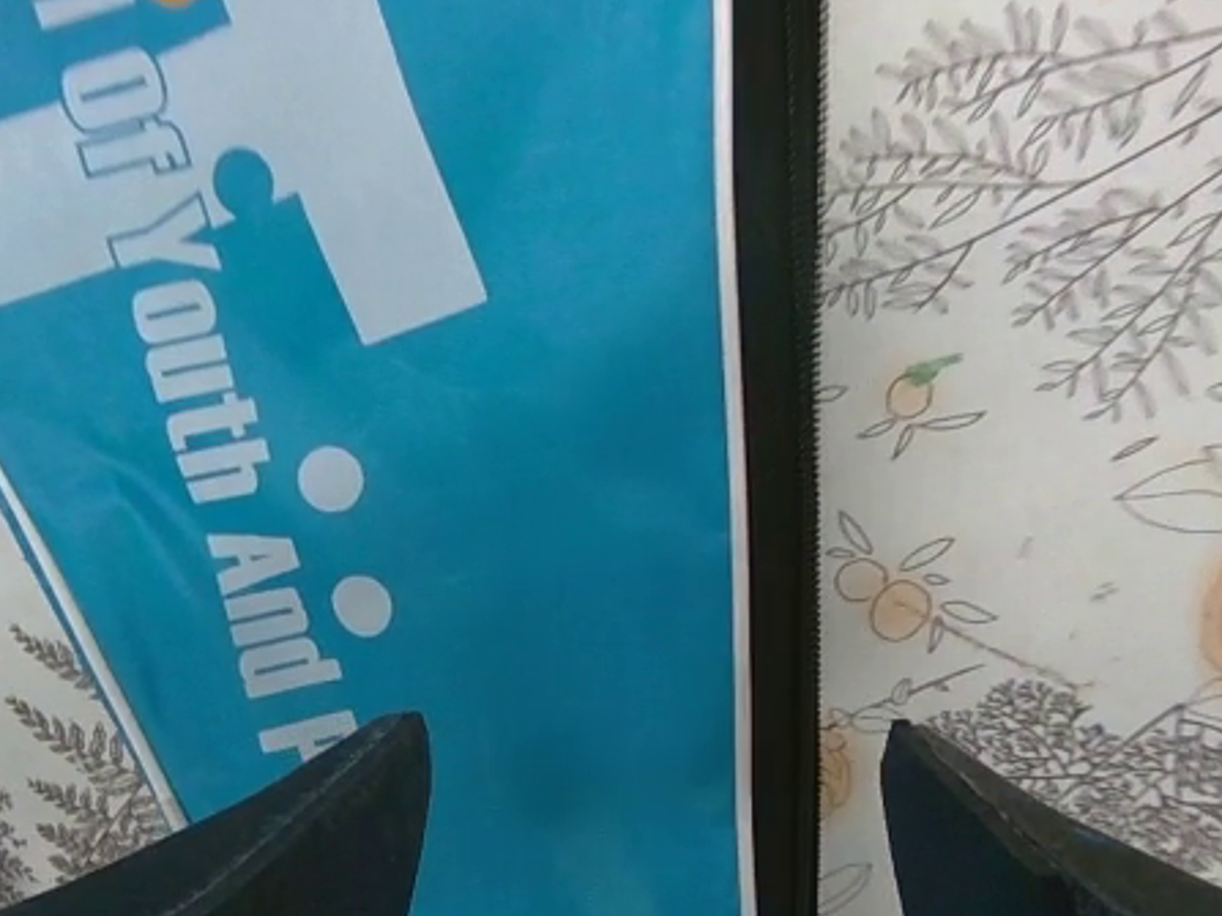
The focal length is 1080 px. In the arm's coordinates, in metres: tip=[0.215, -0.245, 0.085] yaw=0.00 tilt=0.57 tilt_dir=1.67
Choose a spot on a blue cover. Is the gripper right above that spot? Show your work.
Blue cover: at (313, 266)
Spot straight below the gripper: (676, 637)
Gap right in the picture ~ -0.064 m
Gap up in the picture ~ 0.064 m
Picture right, in the arm's axes = (cos(yaw), sin(yaw)) = (cos(0.00), sin(0.00)) = (1.000, 0.000)
Picture up, in the arm's axes = (-sin(yaw), cos(yaw)) = (0.000, 1.000)
Move = gap right * picture right + gap up * picture up = -0.064 * (1.000, 0.000) + 0.064 * (0.000, 1.000) = (-0.064, 0.064) m
New position = tip + move = (0.215, -0.245) + (-0.064, 0.064) = (0.151, -0.181) m
Length of the move = sqrt((-0.064)**2 + 0.064**2) = 0.091 m
Lined up (within 0.02 m)? 0.091 >= 0.02, so no
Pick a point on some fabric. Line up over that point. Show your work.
Fabric: at (1193, 403)
Spot straight below the gripper: (676, 637)
Gap right in the picture ~ 0.093 m
Gap up in the picture ~ 0.041 m
Picture right, in the arm's axes = (cos(yaw), sin(yaw)) = (cos(0.00), sin(0.00)) = (1.000, 0.000)
Picture up, in the arm's axes = (-sin(yaw), cos(yaw)) = (0.000, 1.000)
Move = gap right * picture right + gap up * picture up = 0.093 * (1.000, 0.000) + 0.041 * (0.000, 1.000) = (0.093, 0.041) m
New position = tip + move = (0.215, -0.245) + (0.093, 0.041) = (0.308, -0.204) m
Length of the move = sqrt(0.093**2 + 0.041**2) = 0.102 m
Lined up already (within 0.02 m)? 0.102 >= 0.02, so no
